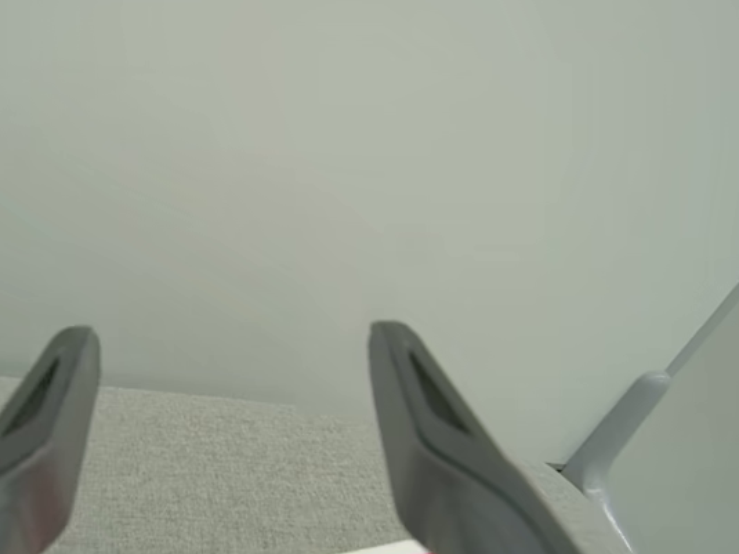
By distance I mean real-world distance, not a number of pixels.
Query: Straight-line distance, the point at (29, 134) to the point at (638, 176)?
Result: About 21.1 inches
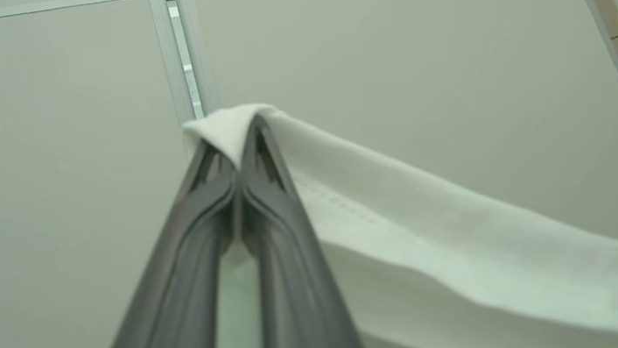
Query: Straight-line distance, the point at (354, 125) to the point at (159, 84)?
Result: About 14.9 inches
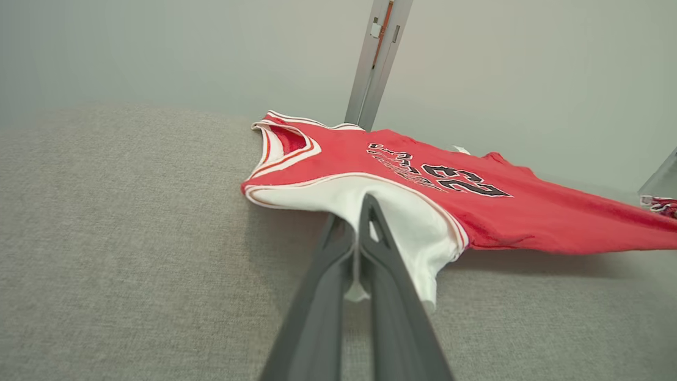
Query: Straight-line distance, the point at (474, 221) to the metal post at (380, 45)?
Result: About 21.0 inches
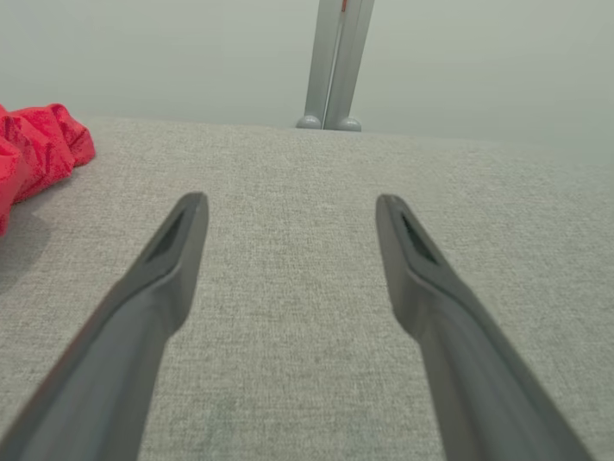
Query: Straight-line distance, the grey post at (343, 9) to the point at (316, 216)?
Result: About 17.2 inches
